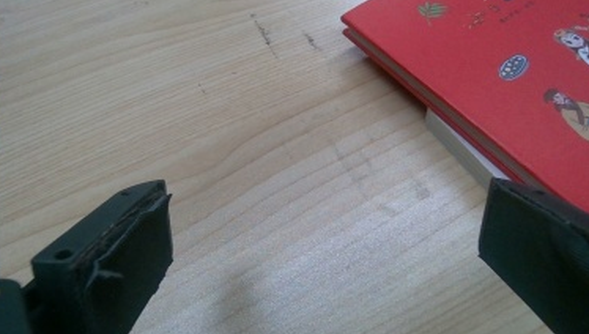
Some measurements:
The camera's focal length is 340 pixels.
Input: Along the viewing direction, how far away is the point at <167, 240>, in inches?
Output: Somewhere near 3.4 in.
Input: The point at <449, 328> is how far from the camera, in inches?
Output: About 4.4 in.
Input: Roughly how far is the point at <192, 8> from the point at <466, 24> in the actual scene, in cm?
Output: roughly 15.5 cm
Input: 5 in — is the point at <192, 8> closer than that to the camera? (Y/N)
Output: N
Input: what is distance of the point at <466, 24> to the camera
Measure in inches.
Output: It's about 5.9 in away.
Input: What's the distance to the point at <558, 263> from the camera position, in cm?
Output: Around 6.9 cm.
